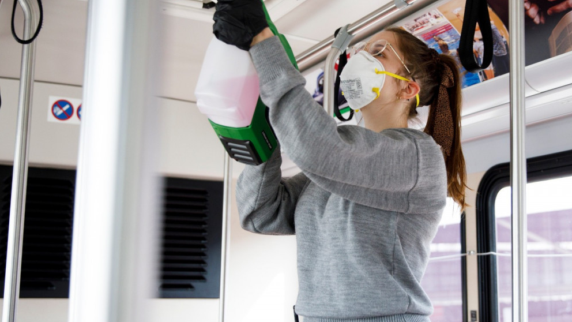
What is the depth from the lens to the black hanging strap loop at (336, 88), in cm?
277.9
